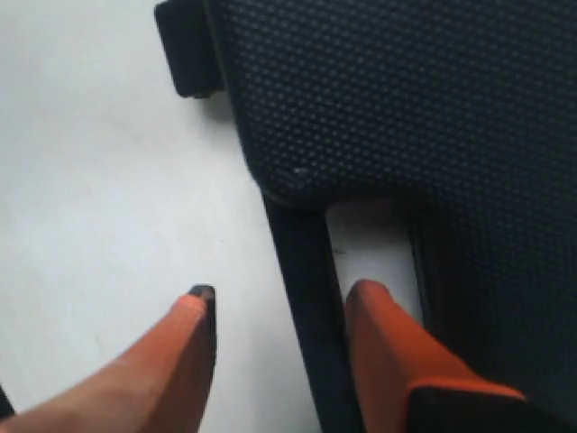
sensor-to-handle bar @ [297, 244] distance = 12 cm
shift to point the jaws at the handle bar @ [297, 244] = 0 cm to the right; 2 cm up
